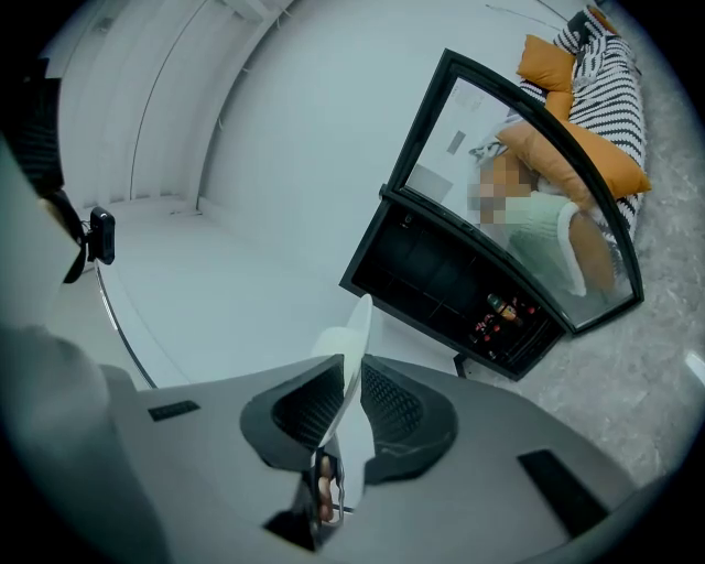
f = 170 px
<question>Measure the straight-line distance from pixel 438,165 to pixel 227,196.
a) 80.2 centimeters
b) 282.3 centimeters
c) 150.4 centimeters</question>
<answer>c)</answer>
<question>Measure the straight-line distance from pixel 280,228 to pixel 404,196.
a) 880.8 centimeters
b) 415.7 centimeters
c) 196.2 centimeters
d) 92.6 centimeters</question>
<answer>d)</answer>
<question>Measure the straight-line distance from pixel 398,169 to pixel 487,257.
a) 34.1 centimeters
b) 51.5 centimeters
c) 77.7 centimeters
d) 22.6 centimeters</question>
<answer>a)</answer>
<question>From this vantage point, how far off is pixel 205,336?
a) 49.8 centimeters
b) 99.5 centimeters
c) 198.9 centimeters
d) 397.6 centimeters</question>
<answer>a)</answer>
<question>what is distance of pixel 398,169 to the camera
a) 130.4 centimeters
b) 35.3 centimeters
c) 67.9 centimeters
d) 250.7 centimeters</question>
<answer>b)</answer>
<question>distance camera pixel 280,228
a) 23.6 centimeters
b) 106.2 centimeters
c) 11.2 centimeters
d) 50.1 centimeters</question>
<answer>b)</answer>
